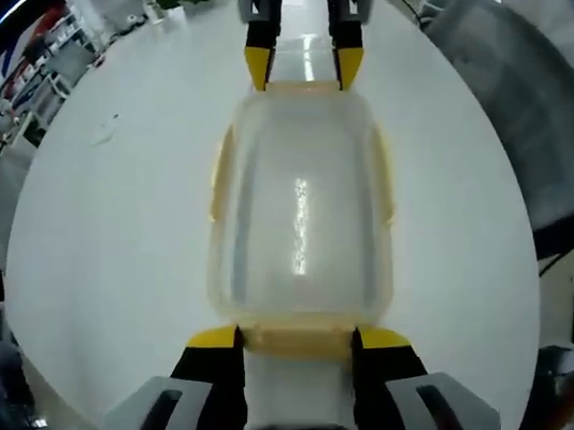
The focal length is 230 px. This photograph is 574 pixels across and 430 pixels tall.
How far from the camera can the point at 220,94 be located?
261 mm

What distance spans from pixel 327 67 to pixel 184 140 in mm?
207

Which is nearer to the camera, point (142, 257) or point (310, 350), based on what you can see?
point (310, 350)

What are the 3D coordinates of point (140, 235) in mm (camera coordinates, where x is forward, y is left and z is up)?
(203, 154, -21)

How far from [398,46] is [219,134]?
0.327 m

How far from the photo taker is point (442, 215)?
171 millimetres

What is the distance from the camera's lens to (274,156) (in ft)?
0.629

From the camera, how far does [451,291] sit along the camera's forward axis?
0.483ft

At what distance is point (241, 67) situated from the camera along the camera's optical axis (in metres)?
0.281

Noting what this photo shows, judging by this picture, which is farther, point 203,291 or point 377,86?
point 377,86

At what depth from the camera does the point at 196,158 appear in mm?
226

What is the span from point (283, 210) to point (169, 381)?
14.4cm

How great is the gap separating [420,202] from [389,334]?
0.447 ft

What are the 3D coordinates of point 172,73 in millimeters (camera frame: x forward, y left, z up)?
(312, 207, 252)

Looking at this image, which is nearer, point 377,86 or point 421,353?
point 421,353

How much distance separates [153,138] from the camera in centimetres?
25.2

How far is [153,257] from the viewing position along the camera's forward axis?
19.3 cm

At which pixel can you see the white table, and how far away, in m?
(110, 230), 0.212 m
